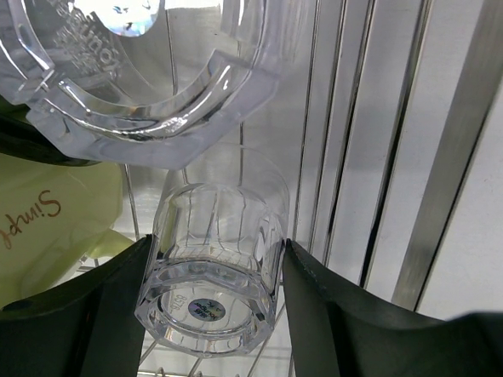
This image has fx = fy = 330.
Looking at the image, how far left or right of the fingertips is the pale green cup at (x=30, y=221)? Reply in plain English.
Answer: It's 6.4 centimeters left.
